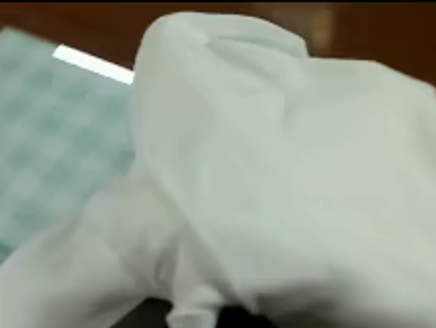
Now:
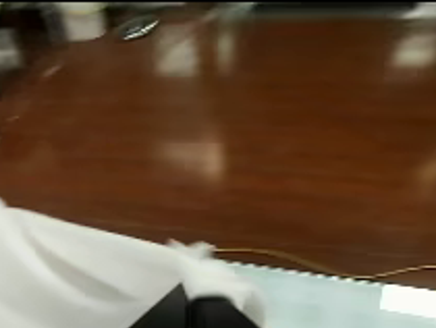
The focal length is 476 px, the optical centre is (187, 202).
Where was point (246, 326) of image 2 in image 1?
on the gripper
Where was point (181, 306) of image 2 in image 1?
on the gripper
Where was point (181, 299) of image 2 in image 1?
on the gripper
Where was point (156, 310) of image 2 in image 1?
on the gripper
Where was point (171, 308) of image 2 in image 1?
on the gripper
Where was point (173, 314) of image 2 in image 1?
on the gripper
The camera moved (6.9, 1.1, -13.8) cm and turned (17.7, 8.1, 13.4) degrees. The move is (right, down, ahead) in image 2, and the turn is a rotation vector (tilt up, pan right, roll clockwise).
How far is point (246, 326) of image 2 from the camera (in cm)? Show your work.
Match in image 1: it moves with the camera, so can't triangulate
Depth by eye ~ 14.9 cm
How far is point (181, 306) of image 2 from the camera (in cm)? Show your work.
Match in image 1: it moves with the camera, so can't triangulate
Depth by eye ~ 16.5 cm
